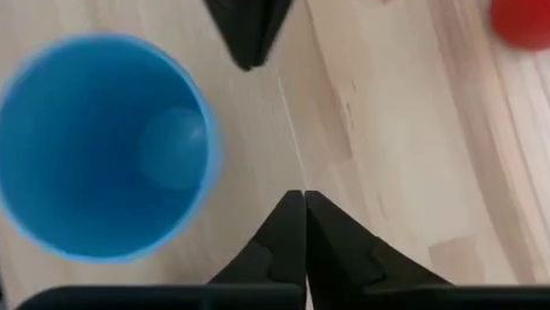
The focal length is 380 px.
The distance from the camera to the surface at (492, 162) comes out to 375 millimeters.
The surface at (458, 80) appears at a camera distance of 375 millimeters.
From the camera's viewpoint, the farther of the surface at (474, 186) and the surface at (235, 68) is the surface at (474, 186).
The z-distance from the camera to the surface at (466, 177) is 375 millimeters.
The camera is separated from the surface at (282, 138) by 232 millimeters.
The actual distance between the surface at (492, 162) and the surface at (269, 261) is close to 377 millimeters.
